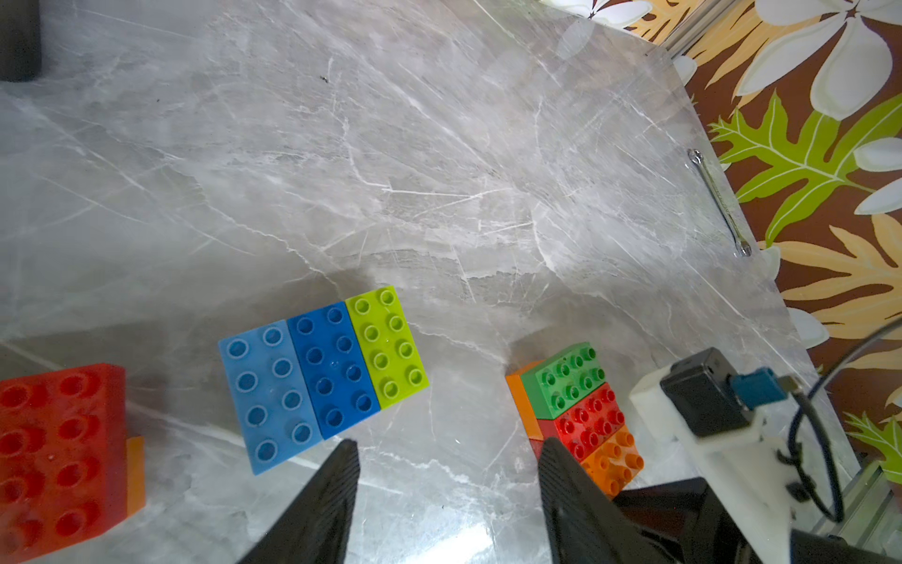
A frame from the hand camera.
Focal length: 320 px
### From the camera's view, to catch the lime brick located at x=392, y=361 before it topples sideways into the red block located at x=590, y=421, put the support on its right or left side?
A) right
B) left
A

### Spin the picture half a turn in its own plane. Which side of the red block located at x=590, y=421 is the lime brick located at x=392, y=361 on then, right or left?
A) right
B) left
A

